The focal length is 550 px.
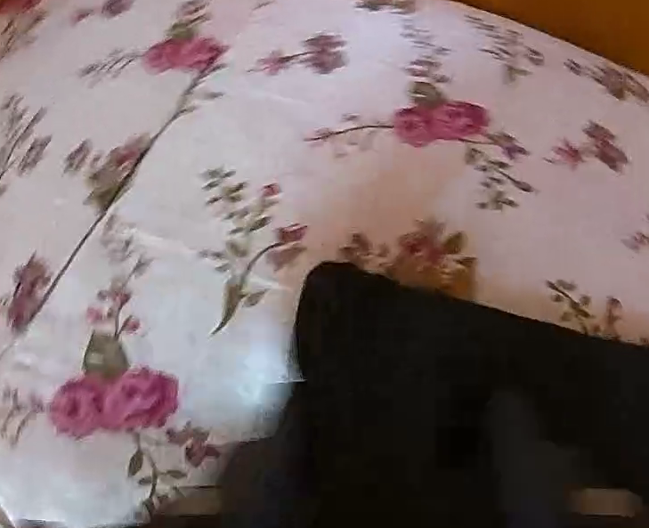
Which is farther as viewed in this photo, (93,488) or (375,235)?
(375,235)

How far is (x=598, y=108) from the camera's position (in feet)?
0.513

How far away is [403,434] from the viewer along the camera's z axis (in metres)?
0.108

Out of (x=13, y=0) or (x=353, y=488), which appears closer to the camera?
(x=353, y=488)

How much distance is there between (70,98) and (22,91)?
2.2 centimetres

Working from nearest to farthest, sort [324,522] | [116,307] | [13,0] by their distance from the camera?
1. [324,522]
2. [116,307]
3. [13,0]

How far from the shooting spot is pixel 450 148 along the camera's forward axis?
5.73 inches

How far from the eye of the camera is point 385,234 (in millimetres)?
132

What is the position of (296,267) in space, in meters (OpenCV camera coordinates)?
(-0.007, 0.001, 0.127)

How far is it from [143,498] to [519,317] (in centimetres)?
9.2

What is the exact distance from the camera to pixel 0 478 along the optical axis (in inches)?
3.94

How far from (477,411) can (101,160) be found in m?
0.116

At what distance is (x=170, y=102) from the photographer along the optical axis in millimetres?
152

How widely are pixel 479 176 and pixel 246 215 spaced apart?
2.45 inches

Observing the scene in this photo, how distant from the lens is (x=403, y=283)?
0.408ft

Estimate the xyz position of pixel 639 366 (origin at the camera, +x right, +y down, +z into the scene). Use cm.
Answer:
(7.5, 2.6, 11.4)

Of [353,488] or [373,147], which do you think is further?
[373,147]

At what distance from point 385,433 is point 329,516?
0.021m

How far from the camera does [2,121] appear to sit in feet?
0.491

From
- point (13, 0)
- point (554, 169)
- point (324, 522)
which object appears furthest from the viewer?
point (13, 0)

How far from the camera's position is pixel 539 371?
11.4 cm

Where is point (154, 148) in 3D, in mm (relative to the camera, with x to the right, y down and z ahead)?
(-48, -31, 144)

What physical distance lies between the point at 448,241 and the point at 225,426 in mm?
68
